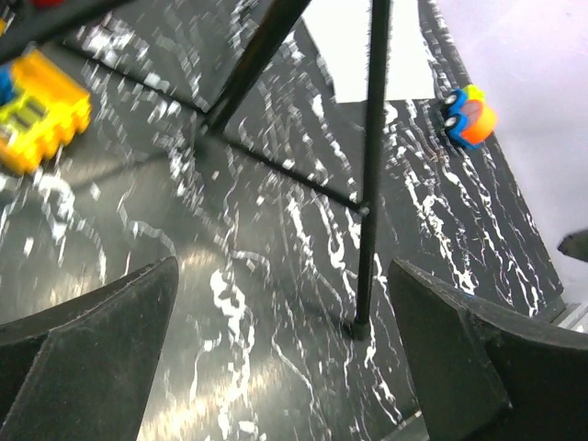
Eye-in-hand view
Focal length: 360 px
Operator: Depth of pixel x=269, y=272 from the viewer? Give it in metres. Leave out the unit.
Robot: 0.333
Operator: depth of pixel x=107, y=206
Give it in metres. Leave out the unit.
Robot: 0.280
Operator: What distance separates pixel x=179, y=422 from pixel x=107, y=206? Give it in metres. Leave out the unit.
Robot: 0.171
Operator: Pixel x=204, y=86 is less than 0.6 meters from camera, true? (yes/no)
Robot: Yes
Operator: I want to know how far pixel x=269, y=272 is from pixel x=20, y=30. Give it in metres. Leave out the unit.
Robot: 0.240
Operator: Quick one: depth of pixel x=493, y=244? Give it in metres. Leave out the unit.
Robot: 0.531
